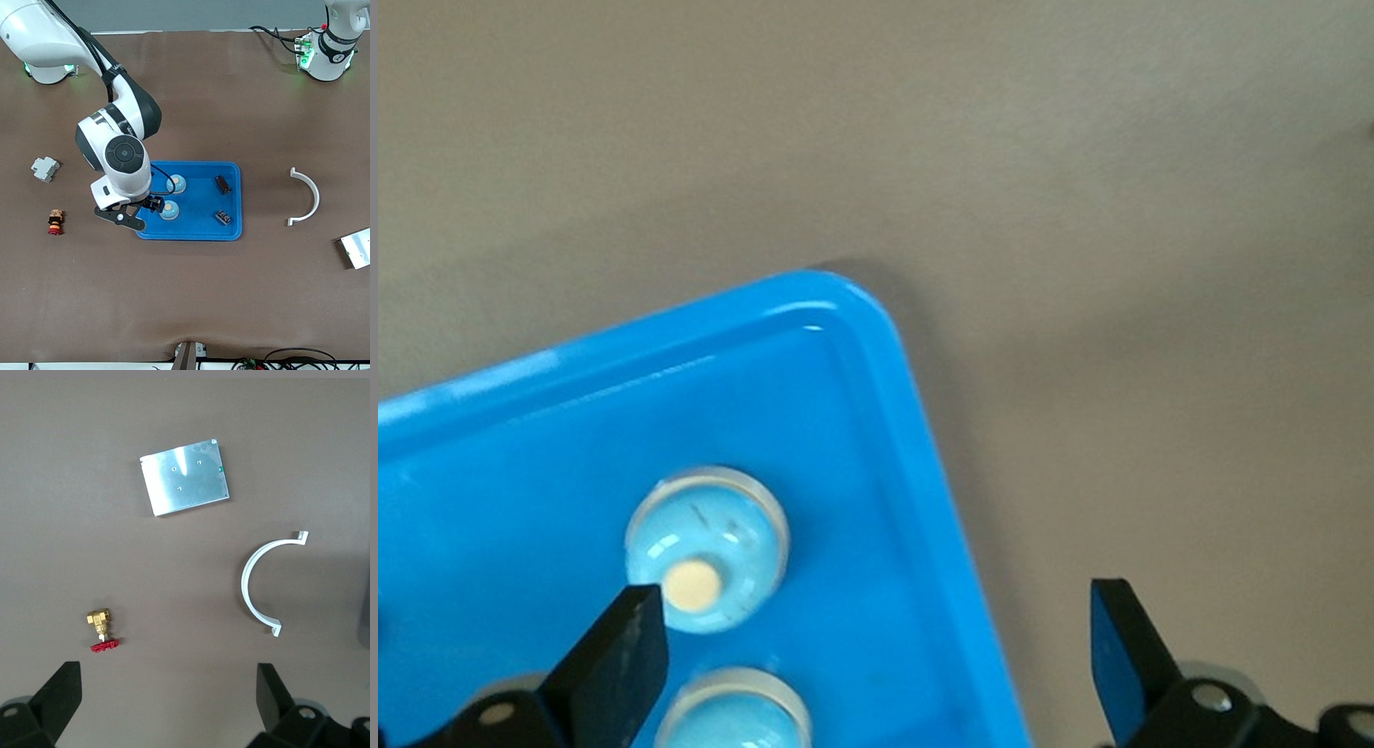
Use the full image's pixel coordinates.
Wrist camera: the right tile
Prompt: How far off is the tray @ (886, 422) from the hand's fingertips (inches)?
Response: 4.9

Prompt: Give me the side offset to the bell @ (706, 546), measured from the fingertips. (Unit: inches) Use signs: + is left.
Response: 2.8

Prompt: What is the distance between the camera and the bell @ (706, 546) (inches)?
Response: 10.9

